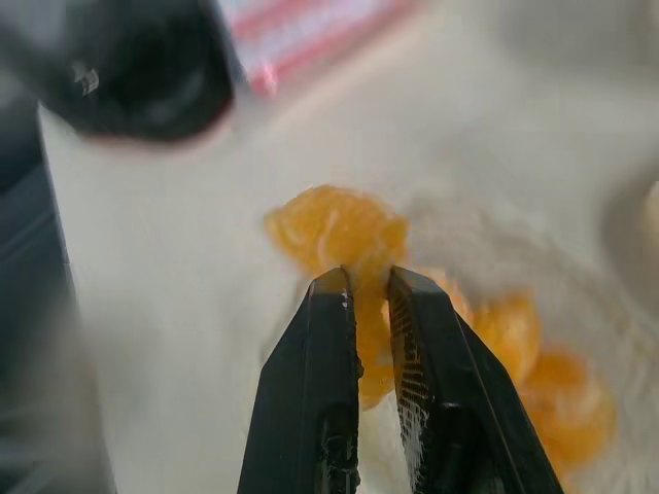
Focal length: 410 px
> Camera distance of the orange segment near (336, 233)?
110mm
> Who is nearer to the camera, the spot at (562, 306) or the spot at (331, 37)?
The spot at (562, 306)
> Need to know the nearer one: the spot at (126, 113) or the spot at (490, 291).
The spot at (490, 291)
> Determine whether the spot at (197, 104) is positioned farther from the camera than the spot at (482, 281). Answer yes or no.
Yes
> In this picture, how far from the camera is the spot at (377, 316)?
96mm
